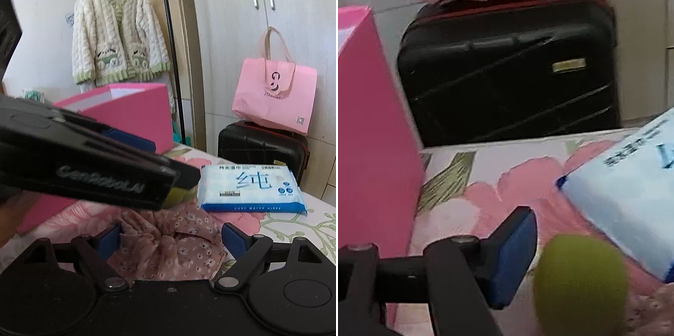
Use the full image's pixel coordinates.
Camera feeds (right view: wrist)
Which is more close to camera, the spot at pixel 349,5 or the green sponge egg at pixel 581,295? the green sponge egg at pixel 581,295
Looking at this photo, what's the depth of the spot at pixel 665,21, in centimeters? roughly 89.2 centimeters
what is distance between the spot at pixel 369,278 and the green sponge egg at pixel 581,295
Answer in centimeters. roughly 10.6 centimeters
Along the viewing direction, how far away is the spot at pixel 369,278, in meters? roughly 0.089 meters
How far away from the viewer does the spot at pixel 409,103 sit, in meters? roughly 0.755 meters
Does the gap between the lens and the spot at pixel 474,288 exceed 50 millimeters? yes
